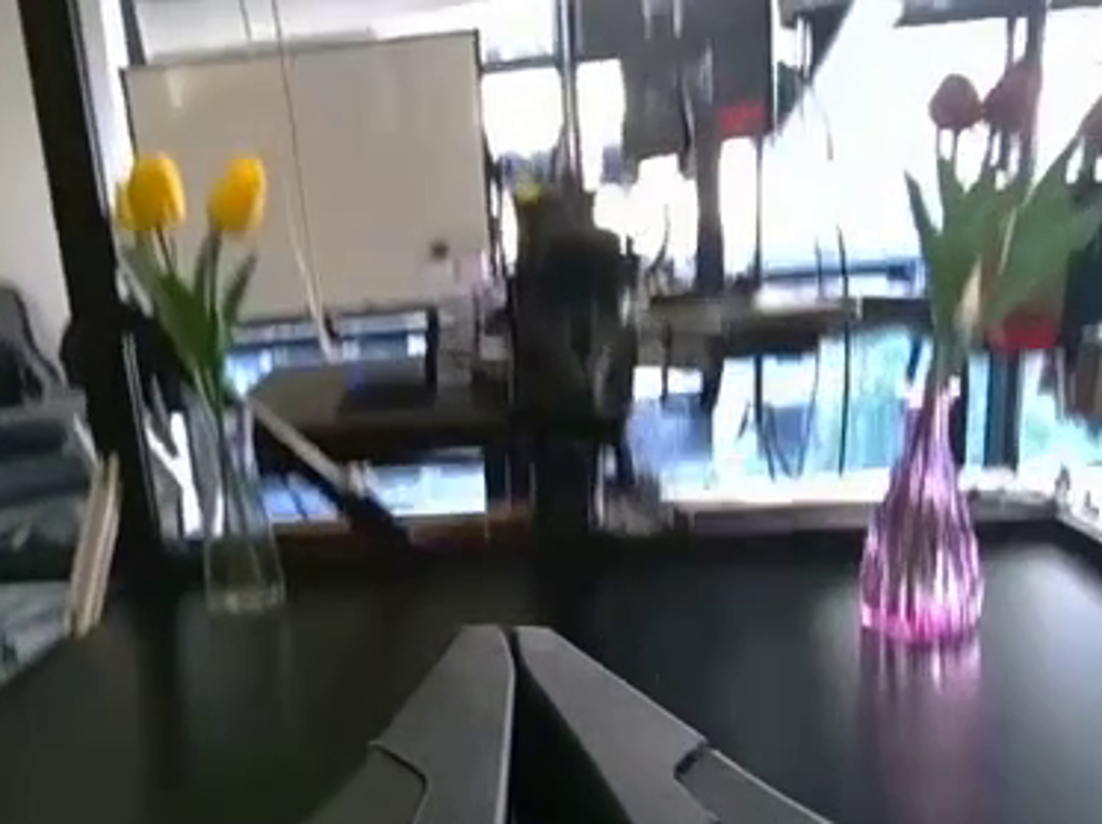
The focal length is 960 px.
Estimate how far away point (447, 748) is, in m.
0.073
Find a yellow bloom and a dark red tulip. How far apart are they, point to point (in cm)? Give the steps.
Yellow bloom: at (240, 190), depth ~ 57.8 cm
Dark red tulip: at (955, 107), depth ~ 56.3 cm
Gap across the image ~ 42.8 cm
Depth gap = 57.8 - 56.3 = 1.5 cm
Distance = sqrt(gap across the image**2 + depth gap**2) = sqrt(42.8**2 + 1.5**2) = 42.8 cm
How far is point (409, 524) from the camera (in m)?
0.786
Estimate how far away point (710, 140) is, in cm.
121.2
